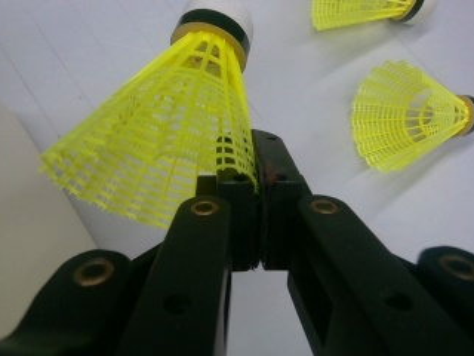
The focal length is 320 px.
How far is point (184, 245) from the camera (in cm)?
6.3
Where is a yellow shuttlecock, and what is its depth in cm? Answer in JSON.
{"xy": [409, 114], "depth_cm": 21.4}
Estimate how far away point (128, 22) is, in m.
0.240
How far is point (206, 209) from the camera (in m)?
0.074
